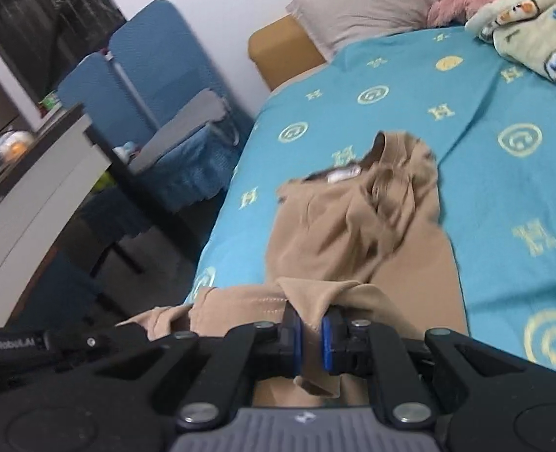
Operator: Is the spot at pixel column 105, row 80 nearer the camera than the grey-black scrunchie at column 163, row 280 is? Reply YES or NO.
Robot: not in this picture
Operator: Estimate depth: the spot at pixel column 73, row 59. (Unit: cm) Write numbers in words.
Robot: one hundred fifty-one centimetres
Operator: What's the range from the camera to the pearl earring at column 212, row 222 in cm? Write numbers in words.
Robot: can't see any pearl earring
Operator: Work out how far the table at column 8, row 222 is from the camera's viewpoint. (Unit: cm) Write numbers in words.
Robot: sixty centimetres
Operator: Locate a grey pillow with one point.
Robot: column 399, row 2
